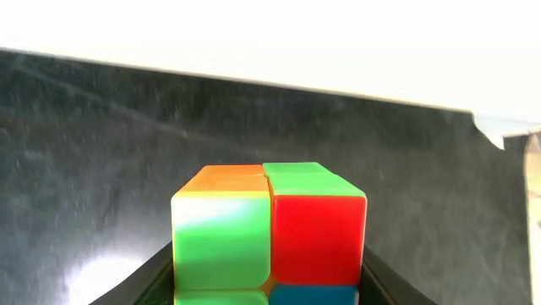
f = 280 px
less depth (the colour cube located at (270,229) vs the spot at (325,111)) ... The colour cube located at (270,229).
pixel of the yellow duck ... Not in view.
